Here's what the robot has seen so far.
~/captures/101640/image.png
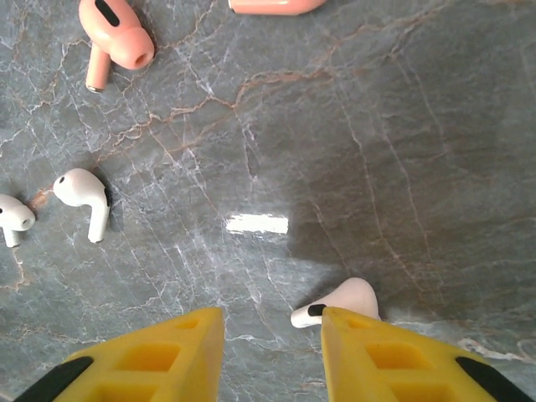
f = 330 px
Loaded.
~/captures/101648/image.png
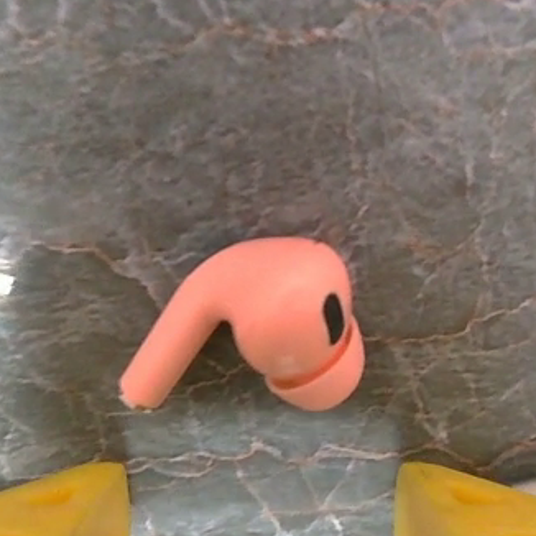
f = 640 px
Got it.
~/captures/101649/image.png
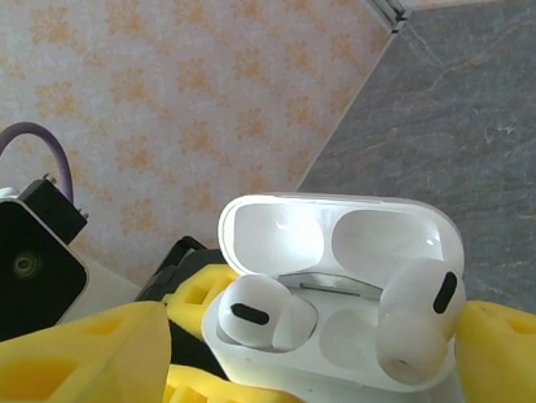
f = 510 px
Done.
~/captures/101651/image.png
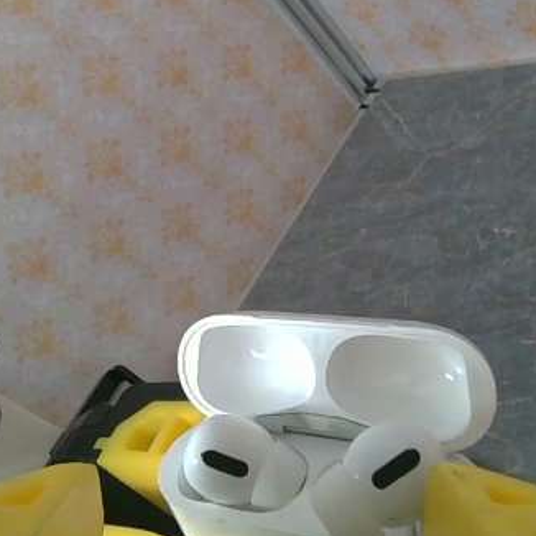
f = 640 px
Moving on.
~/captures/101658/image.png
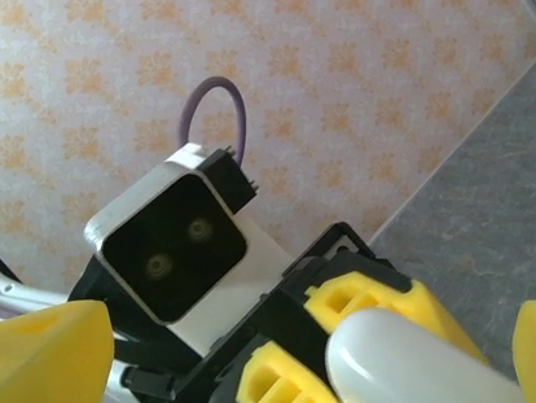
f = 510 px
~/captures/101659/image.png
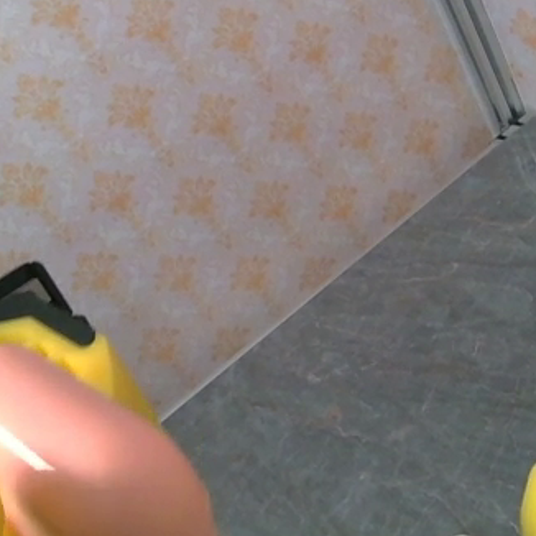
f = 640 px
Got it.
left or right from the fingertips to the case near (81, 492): left
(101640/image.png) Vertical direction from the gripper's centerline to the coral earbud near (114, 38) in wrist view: up
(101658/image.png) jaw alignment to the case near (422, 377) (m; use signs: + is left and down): [-0.02, +0.02]
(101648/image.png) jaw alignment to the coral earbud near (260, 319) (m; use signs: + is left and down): [+0.00, -0.04]
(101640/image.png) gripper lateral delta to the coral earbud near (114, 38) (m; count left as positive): +0.05
